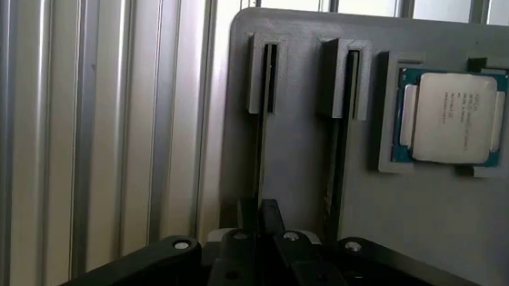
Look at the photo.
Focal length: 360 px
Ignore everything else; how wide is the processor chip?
5.1 cm
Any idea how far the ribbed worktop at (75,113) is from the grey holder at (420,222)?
18.4 cm
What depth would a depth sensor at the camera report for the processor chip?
16.5 cm
